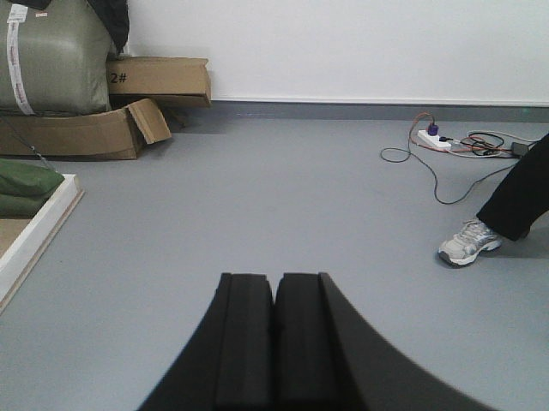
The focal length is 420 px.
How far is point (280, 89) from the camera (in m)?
2.496
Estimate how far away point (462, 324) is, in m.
1.282
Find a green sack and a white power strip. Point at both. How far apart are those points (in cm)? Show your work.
Green sack: pixel (27, 186), depth ~ 157.9 cm
White power strip: pixel (431, 140), depth ~ 230.5 cm
Gap in the image plane ~ 177.4 cm
Depth gap = 230.5 - 157.9 = 72.6 cm
Straight-line distance = sqrt(gap in the image plane**2 + depth gap**2) = sqrt(177.4**2 + 72.6**2) = 191.7 cm
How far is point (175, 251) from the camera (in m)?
1.530
